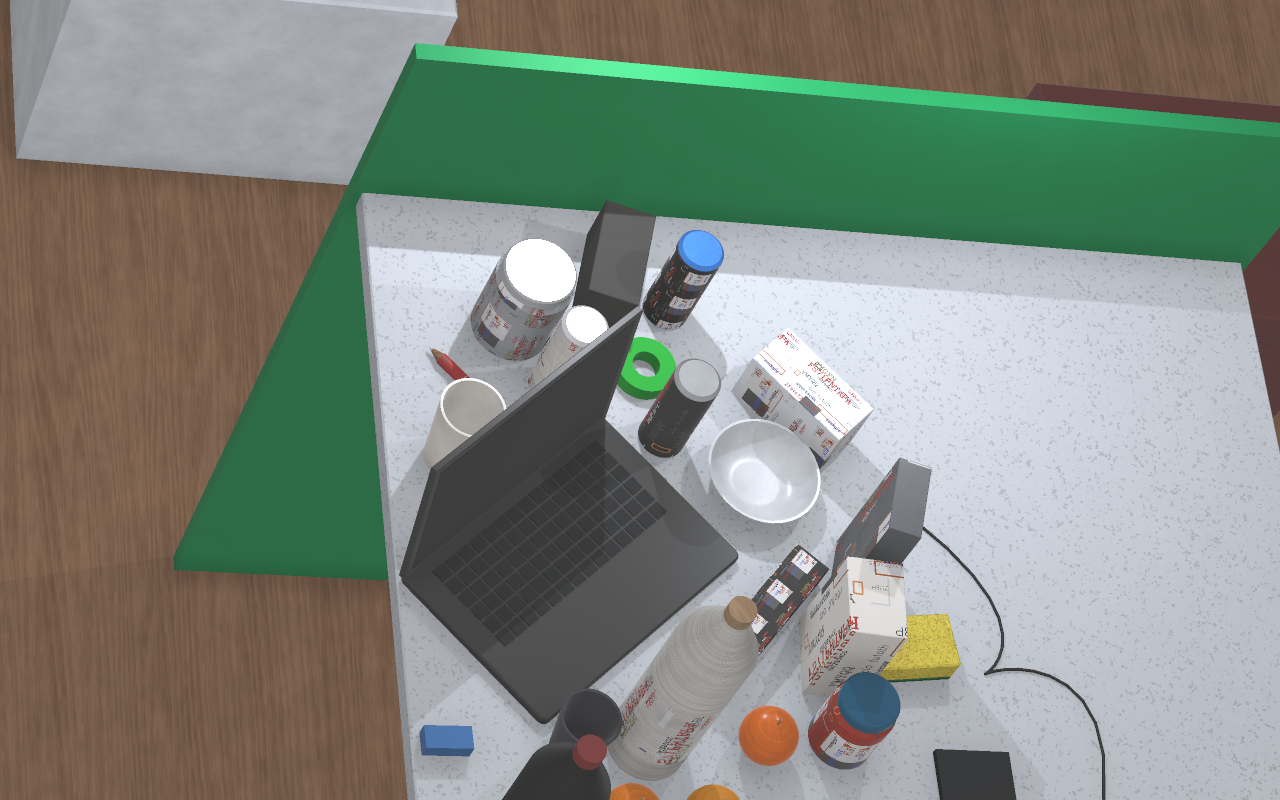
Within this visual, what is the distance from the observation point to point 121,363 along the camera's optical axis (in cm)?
546.4

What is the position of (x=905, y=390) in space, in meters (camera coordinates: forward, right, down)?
(4.693, 0.300, -0.011)

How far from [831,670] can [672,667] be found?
0.948ft

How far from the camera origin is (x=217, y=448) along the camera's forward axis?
17.866 ft

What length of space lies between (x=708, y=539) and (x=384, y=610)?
3.286ft

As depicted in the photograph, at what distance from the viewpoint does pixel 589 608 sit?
4405 millimetres

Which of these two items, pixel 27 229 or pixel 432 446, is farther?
pixel 27 229

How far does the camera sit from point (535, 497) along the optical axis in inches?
175.28

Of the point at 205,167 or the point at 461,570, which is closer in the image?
the point at 461,570

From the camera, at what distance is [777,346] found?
4575mm

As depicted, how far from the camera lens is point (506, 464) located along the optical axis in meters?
4.363

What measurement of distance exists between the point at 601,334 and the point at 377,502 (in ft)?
3.130

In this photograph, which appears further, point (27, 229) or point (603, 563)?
point (27, 229)

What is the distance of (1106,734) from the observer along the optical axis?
14.914 ft

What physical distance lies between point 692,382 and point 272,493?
913 mm

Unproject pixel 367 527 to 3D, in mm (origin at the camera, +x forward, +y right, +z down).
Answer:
(5291, -347, 162)

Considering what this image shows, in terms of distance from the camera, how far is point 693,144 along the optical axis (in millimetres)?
4582
